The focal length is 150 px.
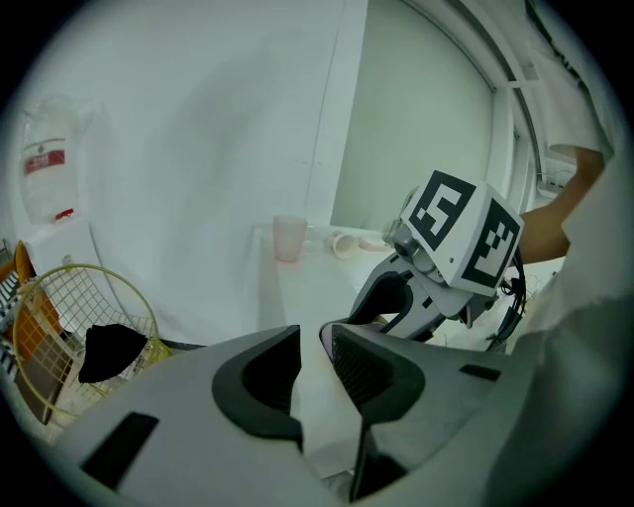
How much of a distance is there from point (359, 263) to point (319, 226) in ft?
0.625

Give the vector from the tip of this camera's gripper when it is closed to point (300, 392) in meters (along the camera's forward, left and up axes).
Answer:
(0.007, 0.024, -0.085)

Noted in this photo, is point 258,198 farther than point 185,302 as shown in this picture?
No

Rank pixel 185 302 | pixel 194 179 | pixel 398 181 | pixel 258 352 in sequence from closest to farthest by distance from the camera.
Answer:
pixel 258 352 < pixel 194 179 < pixel 185 302 < pixel 398 181

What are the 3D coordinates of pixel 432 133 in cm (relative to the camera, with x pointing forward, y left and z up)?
(60.5, -67.5, 70.7)

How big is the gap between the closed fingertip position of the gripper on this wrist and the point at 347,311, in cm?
15.0

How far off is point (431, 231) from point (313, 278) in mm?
244

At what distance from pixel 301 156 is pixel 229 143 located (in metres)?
0.219

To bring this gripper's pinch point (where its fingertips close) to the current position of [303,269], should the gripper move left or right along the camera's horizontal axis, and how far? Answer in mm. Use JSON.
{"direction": "left", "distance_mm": 38}

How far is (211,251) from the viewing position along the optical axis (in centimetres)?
46.0

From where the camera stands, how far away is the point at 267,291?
24.5 centimetres

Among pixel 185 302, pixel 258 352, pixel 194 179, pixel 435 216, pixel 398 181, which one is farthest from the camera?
pixel 398 181

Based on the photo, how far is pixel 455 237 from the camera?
2.92 inches

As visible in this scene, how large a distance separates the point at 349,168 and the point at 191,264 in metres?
0.752

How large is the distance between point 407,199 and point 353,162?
286mm

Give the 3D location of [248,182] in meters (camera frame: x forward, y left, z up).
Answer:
(0.402, 0.207, 0.213)

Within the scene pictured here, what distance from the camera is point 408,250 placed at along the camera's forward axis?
124 millimetres

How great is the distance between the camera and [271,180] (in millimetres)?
418

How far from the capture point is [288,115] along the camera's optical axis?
34.4 cm

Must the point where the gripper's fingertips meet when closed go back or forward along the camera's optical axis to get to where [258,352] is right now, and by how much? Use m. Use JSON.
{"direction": "back", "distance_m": 0.051}

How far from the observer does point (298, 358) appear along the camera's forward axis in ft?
0.307

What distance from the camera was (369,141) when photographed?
0.570m

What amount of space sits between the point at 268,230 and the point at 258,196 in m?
0.110

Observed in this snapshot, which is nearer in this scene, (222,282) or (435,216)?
(435,216)

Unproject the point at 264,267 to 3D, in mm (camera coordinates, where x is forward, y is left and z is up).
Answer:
(299, 110, -30)

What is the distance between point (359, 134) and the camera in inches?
21.54

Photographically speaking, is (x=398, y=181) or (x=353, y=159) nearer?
(x=353, y=159)
